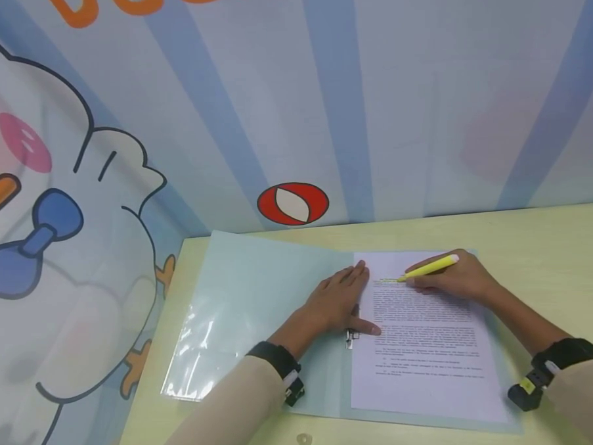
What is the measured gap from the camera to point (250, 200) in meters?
0.660

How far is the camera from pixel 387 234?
0.695m

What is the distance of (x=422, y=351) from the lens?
1.735 ft

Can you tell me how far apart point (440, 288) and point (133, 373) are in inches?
21.26

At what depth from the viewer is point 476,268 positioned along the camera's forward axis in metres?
0.517

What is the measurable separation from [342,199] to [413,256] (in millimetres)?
179

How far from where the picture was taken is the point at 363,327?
1.845 ft

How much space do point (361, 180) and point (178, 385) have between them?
18.13 inches

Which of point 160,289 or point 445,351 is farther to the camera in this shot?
point 160,289

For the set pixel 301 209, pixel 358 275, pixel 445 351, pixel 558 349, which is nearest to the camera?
pixel 558 349

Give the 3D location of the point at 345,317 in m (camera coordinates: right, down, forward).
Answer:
(0.077, 0.165, 0.533)

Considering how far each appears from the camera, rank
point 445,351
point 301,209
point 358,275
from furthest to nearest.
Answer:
point 301,209 → point 358,275 → point 445,351

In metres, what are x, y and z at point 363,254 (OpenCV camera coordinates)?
(0.131, 0.070, 0.664)

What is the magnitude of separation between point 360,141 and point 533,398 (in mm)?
436

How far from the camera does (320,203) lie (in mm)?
678

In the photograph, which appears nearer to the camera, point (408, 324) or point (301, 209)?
point (408, 324)

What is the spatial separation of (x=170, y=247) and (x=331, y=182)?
1.242 feet

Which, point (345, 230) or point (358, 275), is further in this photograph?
point (345, 230)

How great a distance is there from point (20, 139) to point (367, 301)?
563 mm

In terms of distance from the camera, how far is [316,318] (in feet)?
1.591

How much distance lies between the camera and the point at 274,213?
694 millimetres

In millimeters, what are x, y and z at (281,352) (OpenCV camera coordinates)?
(-20, 184, 433)

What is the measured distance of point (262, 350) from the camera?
17.57 inches
